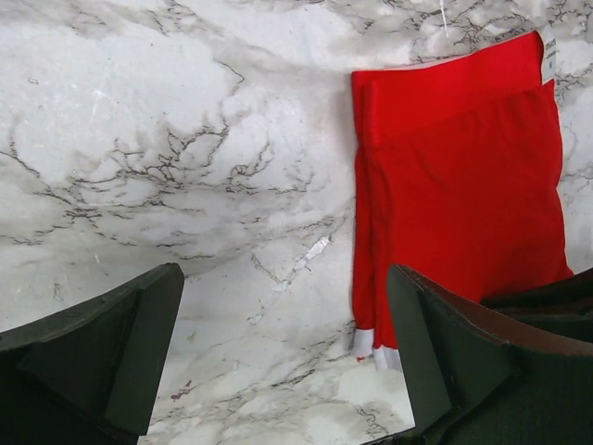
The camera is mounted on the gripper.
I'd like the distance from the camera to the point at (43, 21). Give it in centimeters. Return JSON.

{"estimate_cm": 15.4}

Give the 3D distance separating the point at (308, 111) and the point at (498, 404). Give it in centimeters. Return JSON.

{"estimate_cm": 17.4}

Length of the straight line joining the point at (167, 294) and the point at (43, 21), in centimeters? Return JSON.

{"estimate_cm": 13.0}

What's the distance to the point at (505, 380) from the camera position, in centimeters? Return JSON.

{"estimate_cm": 6.4}

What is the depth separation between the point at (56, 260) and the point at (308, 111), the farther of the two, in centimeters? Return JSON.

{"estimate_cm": 3.4}

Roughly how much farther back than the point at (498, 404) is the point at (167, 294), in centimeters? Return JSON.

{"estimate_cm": 6.6}

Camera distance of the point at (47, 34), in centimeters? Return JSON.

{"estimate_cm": 15.5}

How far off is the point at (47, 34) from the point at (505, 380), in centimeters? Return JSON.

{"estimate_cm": 20.4}

